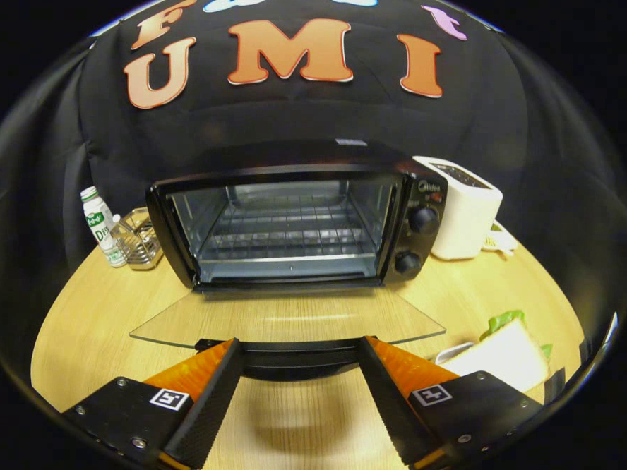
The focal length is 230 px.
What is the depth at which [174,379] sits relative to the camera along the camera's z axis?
75 mm

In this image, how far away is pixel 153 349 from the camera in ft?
0.68

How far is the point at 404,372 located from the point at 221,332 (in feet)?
0.77

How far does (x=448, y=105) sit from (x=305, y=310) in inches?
31.94

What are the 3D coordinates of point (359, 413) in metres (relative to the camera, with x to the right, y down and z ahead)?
(0.052, 0.204, 0.160)

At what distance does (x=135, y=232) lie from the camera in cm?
29.9

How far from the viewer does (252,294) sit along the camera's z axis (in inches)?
12.13

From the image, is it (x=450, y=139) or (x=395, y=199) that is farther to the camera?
(x=450, y=139)

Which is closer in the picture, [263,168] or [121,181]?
[263,168]

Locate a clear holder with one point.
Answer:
(138, 238)

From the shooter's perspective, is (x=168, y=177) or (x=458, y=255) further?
(x=458, y=255)

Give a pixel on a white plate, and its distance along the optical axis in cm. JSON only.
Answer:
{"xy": [451, 353], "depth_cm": 18.5}

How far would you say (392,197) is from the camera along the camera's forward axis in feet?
0.79

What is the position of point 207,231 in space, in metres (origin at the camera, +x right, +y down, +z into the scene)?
(-0.153, -0.008, 0.311)

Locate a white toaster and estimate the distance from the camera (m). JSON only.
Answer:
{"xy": [463, 208], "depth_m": 0.312}

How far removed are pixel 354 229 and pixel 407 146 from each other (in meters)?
0.48

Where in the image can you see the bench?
[99,317]

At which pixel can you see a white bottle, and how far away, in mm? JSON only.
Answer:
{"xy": [100, 226], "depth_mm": 286}

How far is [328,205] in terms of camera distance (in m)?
0.44

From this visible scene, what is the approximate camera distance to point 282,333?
0.25m

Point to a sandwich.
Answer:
[505,353]

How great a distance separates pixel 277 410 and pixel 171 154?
2.578ft

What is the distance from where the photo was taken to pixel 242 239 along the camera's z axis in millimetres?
340
